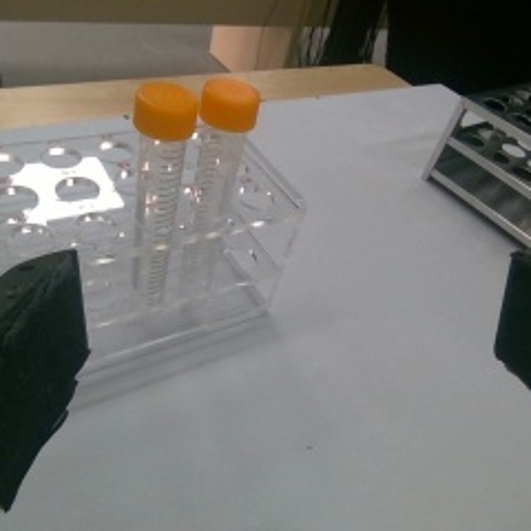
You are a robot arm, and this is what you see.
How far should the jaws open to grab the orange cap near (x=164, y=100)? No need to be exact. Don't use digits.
two centimetres
